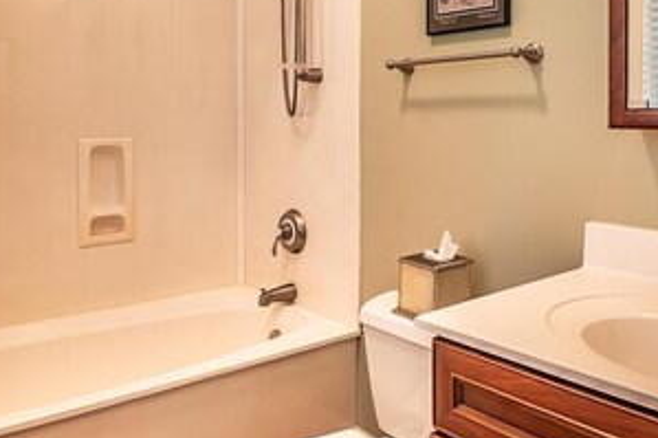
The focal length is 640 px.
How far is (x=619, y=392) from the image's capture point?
0.88 meters

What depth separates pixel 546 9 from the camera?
1.50 m

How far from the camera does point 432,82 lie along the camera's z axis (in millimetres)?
1846

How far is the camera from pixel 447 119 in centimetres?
181

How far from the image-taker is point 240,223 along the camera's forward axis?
2796 millimetres

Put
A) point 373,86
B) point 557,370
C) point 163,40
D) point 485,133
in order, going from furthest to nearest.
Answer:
point 163,40, point 373,86, point 485,133, point 557,370

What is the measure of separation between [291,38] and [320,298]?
98cm

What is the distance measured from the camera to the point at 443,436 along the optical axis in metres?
1.14

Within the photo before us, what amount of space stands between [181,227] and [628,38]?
6.15 feet

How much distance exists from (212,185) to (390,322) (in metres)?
1.28

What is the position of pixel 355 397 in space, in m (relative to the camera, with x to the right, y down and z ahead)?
(0.09, 0.57, 2.21)

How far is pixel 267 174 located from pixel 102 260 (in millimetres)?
691

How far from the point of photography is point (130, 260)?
2541 mm

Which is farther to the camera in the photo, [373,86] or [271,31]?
[271,31]

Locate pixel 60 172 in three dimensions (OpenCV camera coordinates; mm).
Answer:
(-955, -177, 2340)

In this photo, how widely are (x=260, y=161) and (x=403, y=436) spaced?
4.32 ft

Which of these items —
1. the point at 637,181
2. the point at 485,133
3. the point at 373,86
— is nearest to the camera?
the point at 637,181

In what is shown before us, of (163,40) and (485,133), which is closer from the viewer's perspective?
(485,133)

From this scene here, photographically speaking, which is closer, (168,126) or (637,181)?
(637,181)

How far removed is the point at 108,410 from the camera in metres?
1.70

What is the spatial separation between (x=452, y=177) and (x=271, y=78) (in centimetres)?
102

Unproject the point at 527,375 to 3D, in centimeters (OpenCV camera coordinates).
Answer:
(30, 23, 99)

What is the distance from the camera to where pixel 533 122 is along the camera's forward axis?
1575mm
